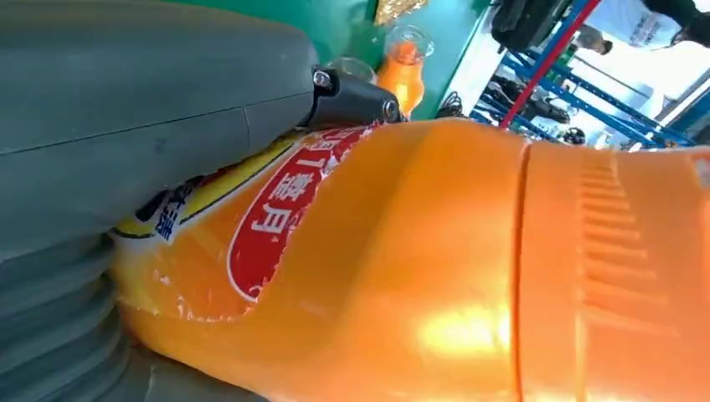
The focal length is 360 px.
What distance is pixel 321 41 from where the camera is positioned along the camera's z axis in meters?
0.357

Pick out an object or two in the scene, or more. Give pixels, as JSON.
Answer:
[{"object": "orange bottle", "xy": [468, 276]}]

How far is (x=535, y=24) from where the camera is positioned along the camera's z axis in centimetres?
78.3
